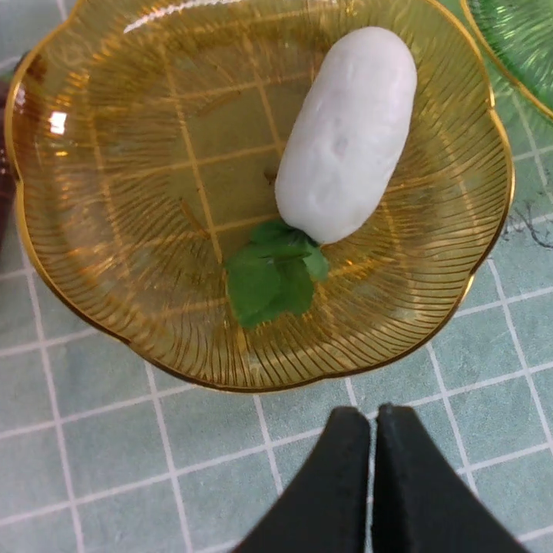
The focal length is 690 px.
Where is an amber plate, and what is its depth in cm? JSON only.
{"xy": [160, 87], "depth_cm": 38.4}
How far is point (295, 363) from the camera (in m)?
0.340
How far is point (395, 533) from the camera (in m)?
0.090
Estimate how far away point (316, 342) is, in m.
0.356
